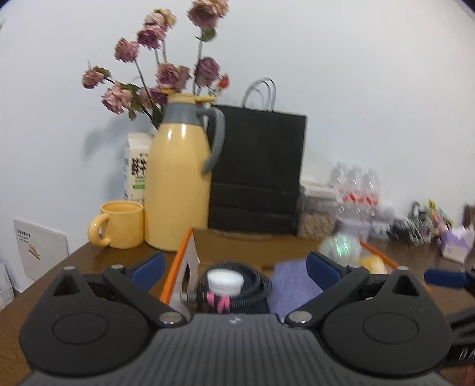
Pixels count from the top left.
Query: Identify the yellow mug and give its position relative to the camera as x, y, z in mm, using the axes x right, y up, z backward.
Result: (-224, -51, -387)
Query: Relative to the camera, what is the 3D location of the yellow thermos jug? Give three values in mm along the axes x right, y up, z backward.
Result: (-107, 38, -403)
